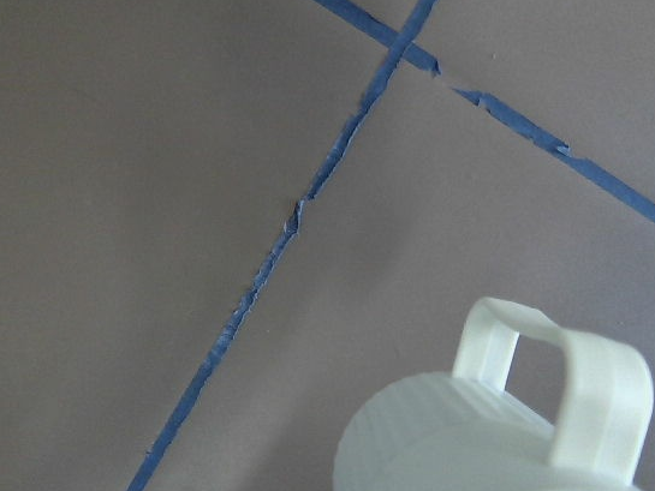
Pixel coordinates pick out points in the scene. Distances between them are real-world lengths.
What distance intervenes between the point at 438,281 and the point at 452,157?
0.08 m

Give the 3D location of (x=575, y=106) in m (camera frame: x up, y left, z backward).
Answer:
(0.085, -0.150, -0.348)

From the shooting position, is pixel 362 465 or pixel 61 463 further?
pixel 61 463

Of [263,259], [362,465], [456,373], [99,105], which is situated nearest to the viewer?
[362,465]

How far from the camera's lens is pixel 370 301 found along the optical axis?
366 millimetres

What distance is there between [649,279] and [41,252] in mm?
395

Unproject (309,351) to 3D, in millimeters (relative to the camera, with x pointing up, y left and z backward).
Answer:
(-71, 12, -370)

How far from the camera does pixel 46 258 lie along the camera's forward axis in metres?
0.33

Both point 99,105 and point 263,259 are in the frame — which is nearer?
point 99,105

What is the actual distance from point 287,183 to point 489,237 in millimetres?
135

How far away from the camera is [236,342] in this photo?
0.36 meters

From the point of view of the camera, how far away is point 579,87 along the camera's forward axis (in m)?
0.35

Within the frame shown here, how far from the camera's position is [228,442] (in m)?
0.38

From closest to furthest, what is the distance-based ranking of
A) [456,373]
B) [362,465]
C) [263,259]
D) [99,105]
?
[362,465] → [456,373] → [99,105] → [263,259]

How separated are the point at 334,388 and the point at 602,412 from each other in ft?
0.85

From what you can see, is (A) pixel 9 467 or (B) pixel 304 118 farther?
(A) pixel 9 467

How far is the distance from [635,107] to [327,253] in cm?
21.0

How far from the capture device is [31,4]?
0.974 feet

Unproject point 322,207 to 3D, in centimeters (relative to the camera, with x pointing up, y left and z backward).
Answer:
(2.4, 0.3, -34.6)

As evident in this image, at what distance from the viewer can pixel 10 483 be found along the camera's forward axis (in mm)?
368

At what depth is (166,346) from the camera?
357mm

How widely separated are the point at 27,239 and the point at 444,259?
10.14 inches

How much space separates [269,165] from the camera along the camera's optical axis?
0.34m
